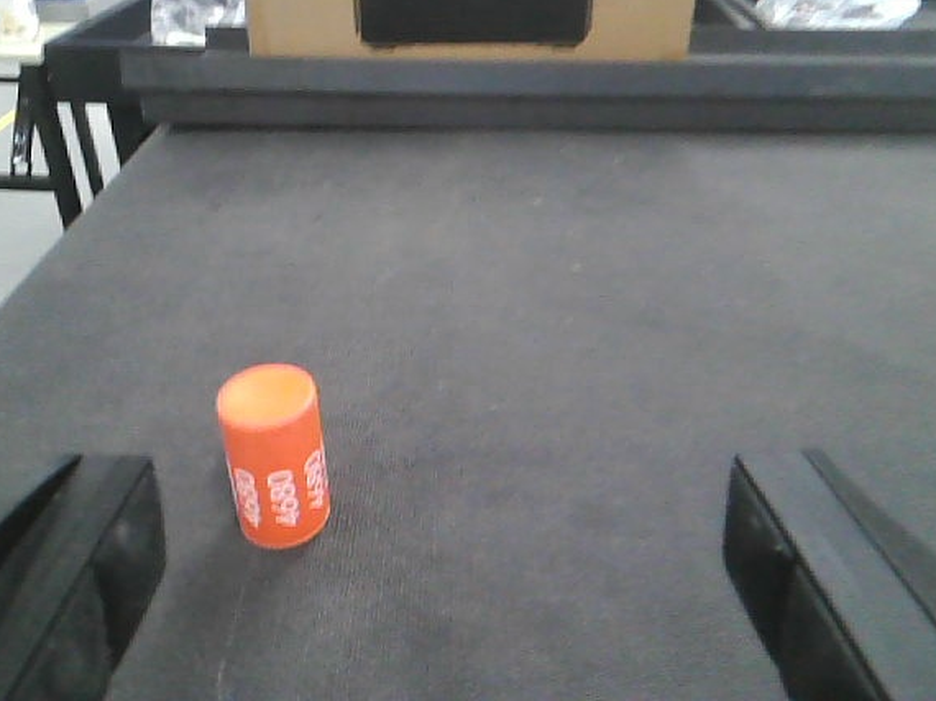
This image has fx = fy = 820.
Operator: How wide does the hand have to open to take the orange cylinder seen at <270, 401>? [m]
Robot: 0.045 metres
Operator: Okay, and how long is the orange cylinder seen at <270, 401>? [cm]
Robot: 9.0 centimetres
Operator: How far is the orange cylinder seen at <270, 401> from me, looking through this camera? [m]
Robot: 0.380 metres
